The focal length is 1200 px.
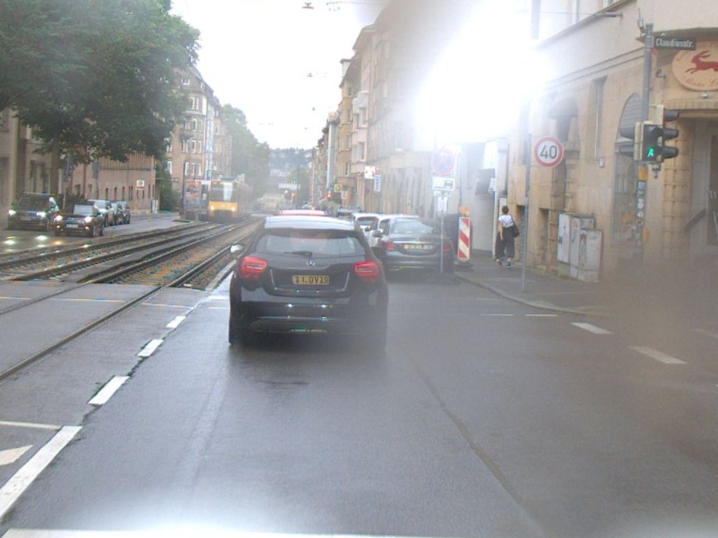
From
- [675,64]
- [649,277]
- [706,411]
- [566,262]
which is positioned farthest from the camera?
[566,262]

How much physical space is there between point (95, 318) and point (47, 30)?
2736 centimetres

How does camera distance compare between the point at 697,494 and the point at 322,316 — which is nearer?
the point at 697,494

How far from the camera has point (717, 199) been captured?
22.0 metres

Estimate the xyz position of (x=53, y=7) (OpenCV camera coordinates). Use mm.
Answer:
(-11103, -9061, 43170)

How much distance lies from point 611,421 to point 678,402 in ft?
4.59

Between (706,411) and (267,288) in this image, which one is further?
(267,288)

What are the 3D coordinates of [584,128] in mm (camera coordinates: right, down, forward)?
(5302, -3166, 28250)

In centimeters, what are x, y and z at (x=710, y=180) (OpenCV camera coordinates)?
(743, -180, 2548)

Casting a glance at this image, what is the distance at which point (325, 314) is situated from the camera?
12653 mm

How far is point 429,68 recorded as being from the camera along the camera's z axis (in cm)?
5859

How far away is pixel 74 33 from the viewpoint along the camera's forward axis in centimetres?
4228

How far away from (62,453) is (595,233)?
65.4ft

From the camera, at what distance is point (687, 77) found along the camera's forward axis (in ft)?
69.3

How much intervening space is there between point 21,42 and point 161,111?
2251 centimetres

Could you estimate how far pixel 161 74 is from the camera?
63.1m

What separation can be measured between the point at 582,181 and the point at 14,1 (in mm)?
22041

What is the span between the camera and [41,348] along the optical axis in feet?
39.6

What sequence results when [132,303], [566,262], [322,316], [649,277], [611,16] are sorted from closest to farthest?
[322,316] < [132,303] < [649,277] < [611,16] < [566,262]

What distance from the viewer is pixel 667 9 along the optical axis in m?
21.0

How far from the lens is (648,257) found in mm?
22880

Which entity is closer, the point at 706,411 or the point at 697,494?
the point at 697,494

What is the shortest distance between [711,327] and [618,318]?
184 centimetres
